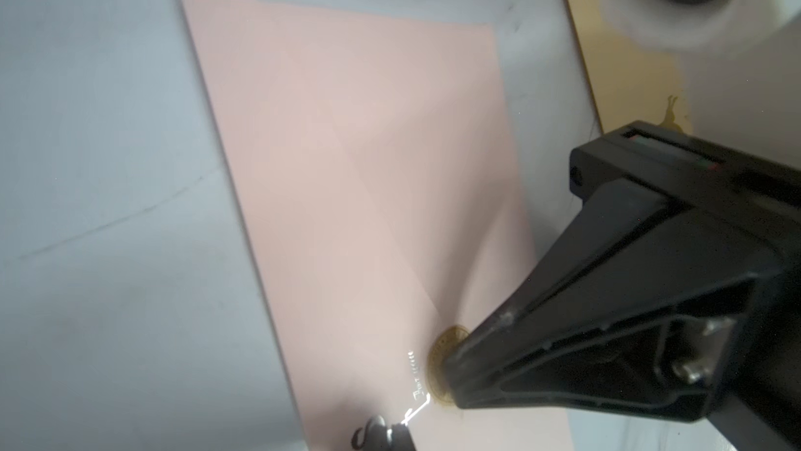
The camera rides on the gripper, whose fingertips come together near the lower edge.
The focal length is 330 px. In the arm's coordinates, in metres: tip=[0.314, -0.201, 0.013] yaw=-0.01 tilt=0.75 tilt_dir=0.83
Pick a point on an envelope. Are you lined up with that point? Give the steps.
Envelope: at (358, 177)
Where the gripper would land, going straight down: (383, 439)
Gap right in the image ≈ -0.010 m
Gap up in the image ≈ 0.073 m
Image right, in the arm's axes = (cos(yaw), sin(yaw)) = (cos(-0.01), sin(-0.01)) = (1.000, -0.010)
Image up, in the arm's axes = (-sin(yaw), cos(yaw)) = (0.010, 1.000)
Move = gap right * image right + gap up * image up = -0.010 * (1.000, -0.010) + 0.073 * (0.010, 1.000) = (-0.009, 0.073) m
Goal = tip + move = (0.314, -0.201) + (-0.009, 0.073) = (0.305, -0.128) m
Length of the move = sqrt((-0.009)^2 + 0.073^2) = 0.074 m
Lined up (within 0.02 m)? 0.074 >= 0.02, so no
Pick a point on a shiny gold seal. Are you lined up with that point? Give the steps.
Shiny gold seal: at (438, 368)
Where the gripper would land, going straight down: (383, 439)
Gap right in the image ≈ 0.023 m
Gap up in the image ≈ 0.016 m
Image right, in the arm's axes = (cos(yaw), sin(yaw)) = (cos(-0.01), sin(-0.01)) = (1.000, -0.010)
Image up, in the arm's axes = (-sin(yaw), cos(yaw)) = (0.010, 1.000)
Move = gap right * image right + gap up * image up = 0.023 * (1.000, -0.010) + 0.016 * (0.010, 1.000) = (0.023, 0.016) m
Goal = tip + move = (0.314, -0.201) + (0.023, 0.016) = (0.337, -0.185) m
Length of the move = sqrt(0.023^2 + 0.016^2) = 0.028 m
Lined up (within 0.02 m)? 0.028 >= 0.02, so no
